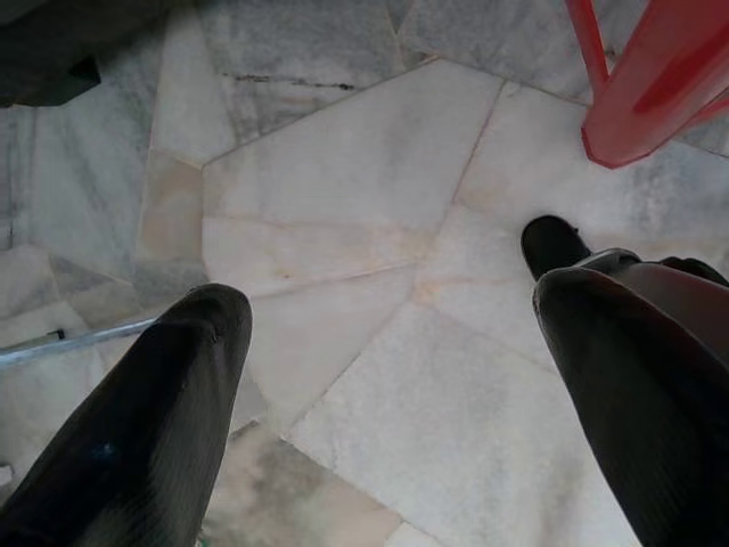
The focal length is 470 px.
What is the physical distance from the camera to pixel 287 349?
0.728 m

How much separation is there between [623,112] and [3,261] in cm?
114.0

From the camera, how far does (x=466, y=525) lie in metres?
0.666

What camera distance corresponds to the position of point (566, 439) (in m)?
0.605

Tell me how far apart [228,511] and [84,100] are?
0.782 metres

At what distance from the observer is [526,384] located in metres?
0.614

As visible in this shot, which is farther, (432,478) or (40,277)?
(40,277)

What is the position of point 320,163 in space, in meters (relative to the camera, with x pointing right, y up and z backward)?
(-0.068, 0.164, -0.670)

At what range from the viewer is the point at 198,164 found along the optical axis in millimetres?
744

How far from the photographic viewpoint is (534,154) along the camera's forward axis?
0.580 metres

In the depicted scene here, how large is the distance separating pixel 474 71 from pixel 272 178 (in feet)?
1.067

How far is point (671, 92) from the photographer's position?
329 mm

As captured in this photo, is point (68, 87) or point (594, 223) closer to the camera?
point (594, 223)

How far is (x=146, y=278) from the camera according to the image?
81.8 cm

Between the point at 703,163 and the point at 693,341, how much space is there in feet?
1.956

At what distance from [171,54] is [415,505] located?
805mm

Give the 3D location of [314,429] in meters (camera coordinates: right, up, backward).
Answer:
(-0.083, -0.244, -0.728)

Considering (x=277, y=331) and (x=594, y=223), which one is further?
(x=277, y=331)

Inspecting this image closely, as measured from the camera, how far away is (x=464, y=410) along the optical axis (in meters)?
0.646

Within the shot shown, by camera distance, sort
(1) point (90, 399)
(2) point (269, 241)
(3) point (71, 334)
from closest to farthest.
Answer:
(1) point (90, 399) → (2) point (269, 241) → (3) point (71, 334)

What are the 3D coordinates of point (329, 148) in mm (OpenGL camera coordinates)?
(-54, 183, -662)

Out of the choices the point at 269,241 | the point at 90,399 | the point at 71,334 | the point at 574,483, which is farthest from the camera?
the point at 71,334

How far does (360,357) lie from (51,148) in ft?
2.345
